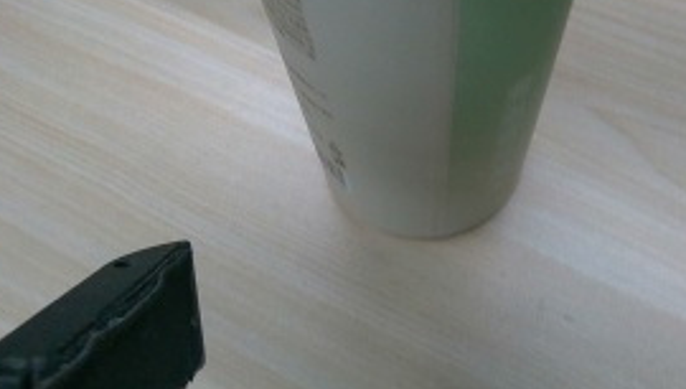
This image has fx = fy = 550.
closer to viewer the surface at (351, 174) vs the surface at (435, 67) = the surface at (435, 67)
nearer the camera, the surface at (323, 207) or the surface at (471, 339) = the surface at (471, 339)
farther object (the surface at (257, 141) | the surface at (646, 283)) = the surface at (257, 141)
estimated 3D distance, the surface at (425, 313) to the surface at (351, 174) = 5.8 cm
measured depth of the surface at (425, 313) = 19.1 cm
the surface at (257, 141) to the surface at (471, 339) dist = 11.7 cm
